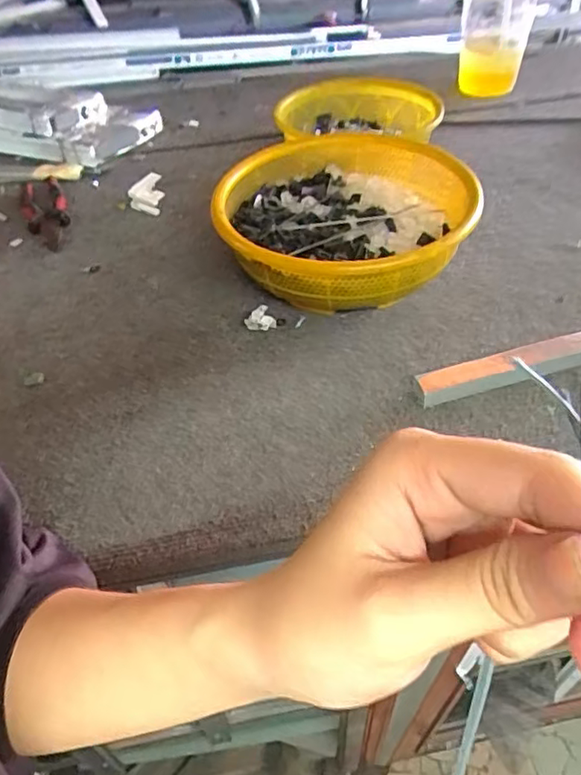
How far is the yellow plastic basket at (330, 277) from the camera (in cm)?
53.6
